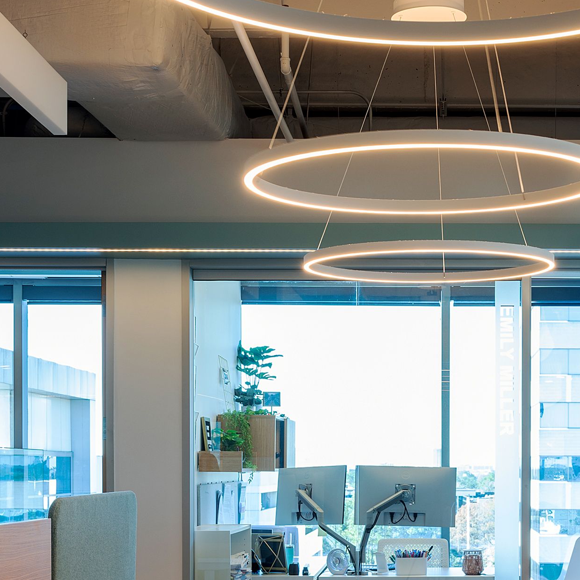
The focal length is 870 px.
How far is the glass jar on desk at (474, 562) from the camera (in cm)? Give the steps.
Edges: (472, 549), (472, 575)
Actual size ≈ 15.9 cm
Size in the image = 575 - 549 = 26 px
Depth = focal length × actual size / size in the image = 870 × 15.9 / 26 = 532.0 cm
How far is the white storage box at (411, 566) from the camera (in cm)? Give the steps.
Edges: (395, 567), (427, 566)
Actual size ≈ 19.6 cm
Size in the image = √((427 - 395)² + (567 - 566)²) = 32 px
Depth = focal length × actual size / size in the image = 870 × 19.6 / 32 = 532.9 cm
